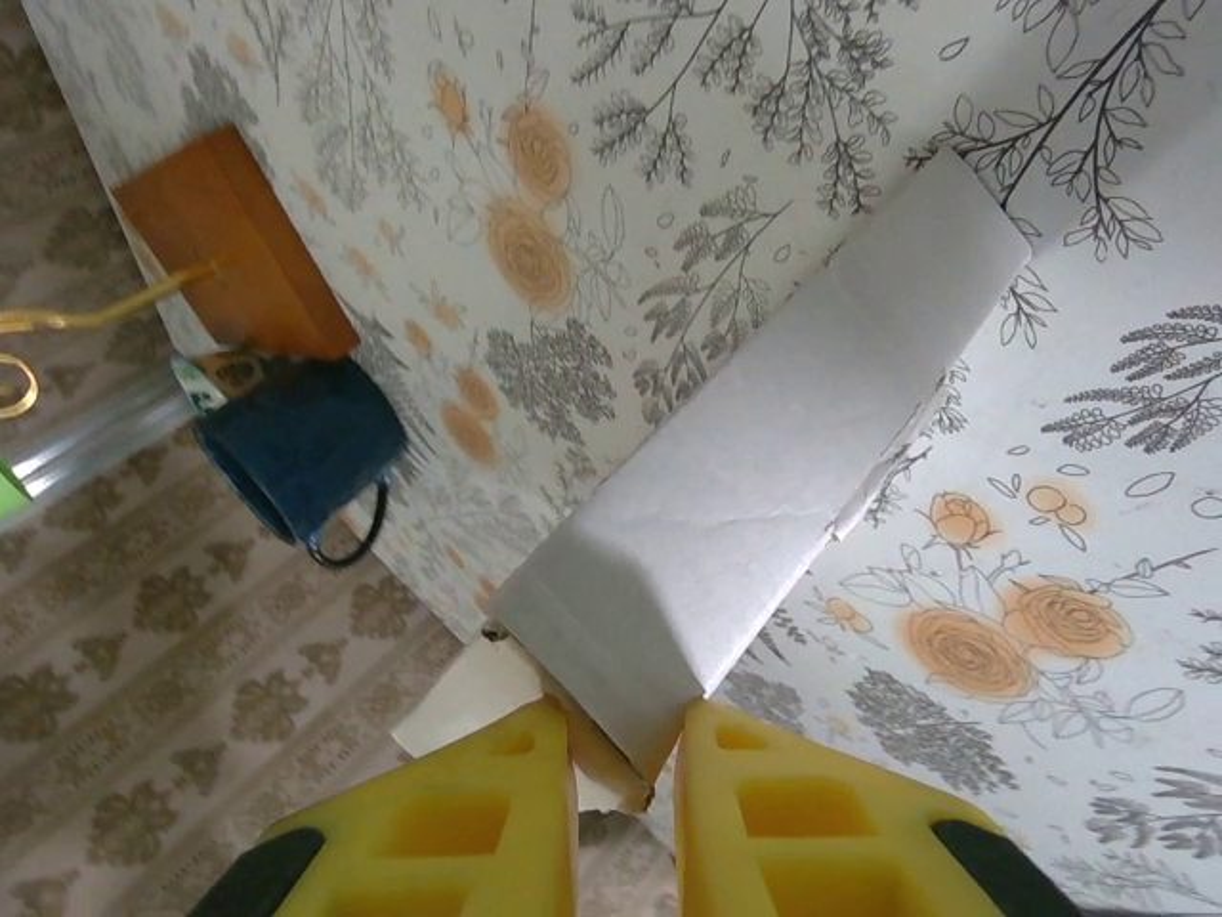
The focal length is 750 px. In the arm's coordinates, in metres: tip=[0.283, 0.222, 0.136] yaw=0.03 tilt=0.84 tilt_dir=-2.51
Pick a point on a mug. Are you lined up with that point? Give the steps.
Mug: at (316, 434)
Going straight down, the gripper lands at: (1028, 284)
Error right in the image: about -0.286 m
Error up in the image: about -0.210 m
Image right, in the arm's axes = (cos(yaw), sin(yaw)) = (cos(0.03), sin(0.03)) = (1.000, 0.030)
Image up, in the arm's axes = (-sin(yaw), cos(yaw)) = (-0.030, 1.000)
Move = error right * image right + error up * image up = -0.286 * (1.000, 0.030) + (-0.210) * (-0.030, 1.000) = (-0.280, -0.219) m
New position = tip + move = (0.283, 0.222) + (-0.280, -0.219) = (0.003, 0.003) m
Distance to move = sqrt((-0.280)^2 + (-0.219)^2) = 0.355 m
Lined up (within 0.02 m)? 0.355 >= 0.02, so no
